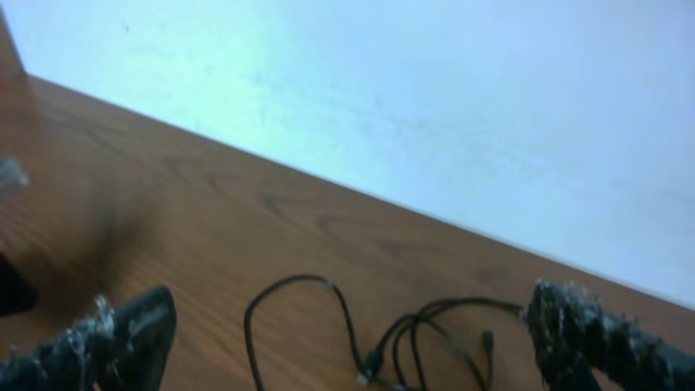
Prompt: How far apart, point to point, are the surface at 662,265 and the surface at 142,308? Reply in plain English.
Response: It's about 62.7 centimetres.

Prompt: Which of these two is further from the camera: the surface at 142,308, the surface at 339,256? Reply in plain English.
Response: The surface at 339,256 is the farther one.

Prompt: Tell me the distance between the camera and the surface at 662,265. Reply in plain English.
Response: It's roughly 47.7 centimetres from the lens.

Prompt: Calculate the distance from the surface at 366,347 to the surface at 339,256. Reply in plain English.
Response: The distance is about 13.3 centimetres.

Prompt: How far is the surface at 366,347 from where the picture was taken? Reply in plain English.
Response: Around 37.8 centimetres.

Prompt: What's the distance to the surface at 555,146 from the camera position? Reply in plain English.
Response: Depth: 45.7 centimetres.

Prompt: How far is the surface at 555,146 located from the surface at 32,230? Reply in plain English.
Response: Approximately 68.6 centimetres.

